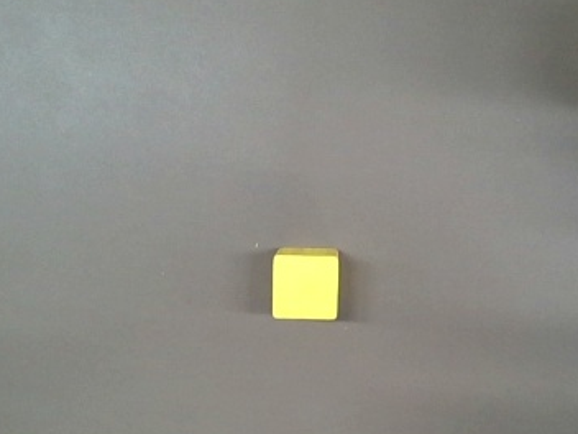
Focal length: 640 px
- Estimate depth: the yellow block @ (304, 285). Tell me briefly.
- Relative to the camera, the yellow block @ (304, 285) sits at a depth of 0.483 m.
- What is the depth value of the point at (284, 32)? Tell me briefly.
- The z-distance from the camera to the point at (284, 32) is 0.518 m.
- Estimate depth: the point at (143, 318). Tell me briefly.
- The point at (143, 318) sits 0.545 m from the camera.
